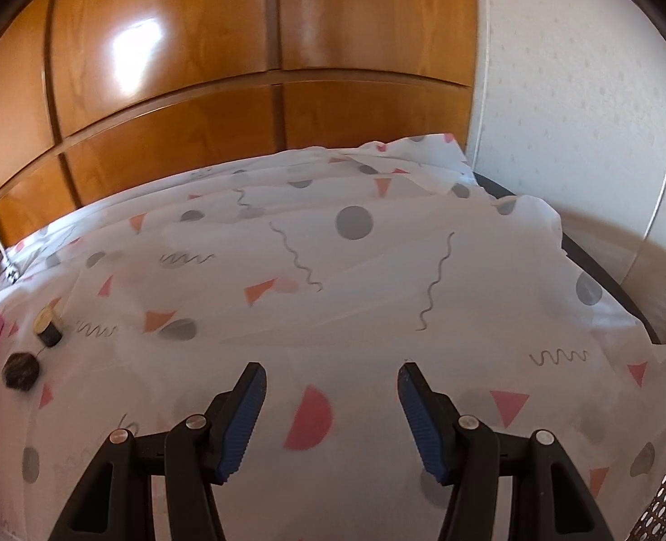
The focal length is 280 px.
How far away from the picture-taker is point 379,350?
0.538ft

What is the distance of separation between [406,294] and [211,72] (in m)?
0.41

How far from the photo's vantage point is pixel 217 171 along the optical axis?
38.7 cm

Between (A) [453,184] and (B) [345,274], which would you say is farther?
(A) [453,184]

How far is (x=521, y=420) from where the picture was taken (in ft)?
0.39

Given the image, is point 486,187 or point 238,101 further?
point 486,187

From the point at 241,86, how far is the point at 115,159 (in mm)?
234

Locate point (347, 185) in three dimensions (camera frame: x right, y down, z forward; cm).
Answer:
(1.8, -10.2, 32.1)

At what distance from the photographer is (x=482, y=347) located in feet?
0.53

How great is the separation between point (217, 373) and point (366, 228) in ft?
0.52

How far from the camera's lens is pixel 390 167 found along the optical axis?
38.1cm

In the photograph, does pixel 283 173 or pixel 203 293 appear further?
pixel 283 173

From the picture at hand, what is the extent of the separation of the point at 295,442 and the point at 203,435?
0.07 metres

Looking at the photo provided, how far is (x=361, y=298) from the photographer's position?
193 millimetres

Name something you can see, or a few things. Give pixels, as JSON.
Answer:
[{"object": "white wall", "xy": [586, 114]}]

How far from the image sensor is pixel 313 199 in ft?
0.98

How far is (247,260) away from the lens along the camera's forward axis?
23.5 cm

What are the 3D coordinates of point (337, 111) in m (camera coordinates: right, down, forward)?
(0.009, -0.265, 0.407)
